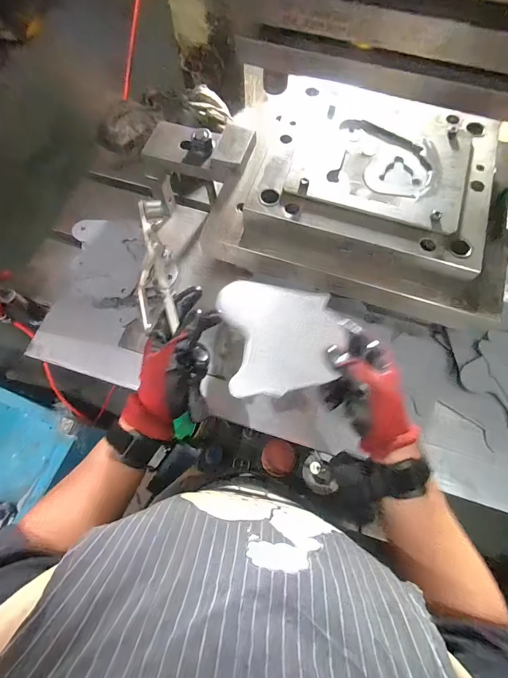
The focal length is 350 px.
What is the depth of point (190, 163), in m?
0.556
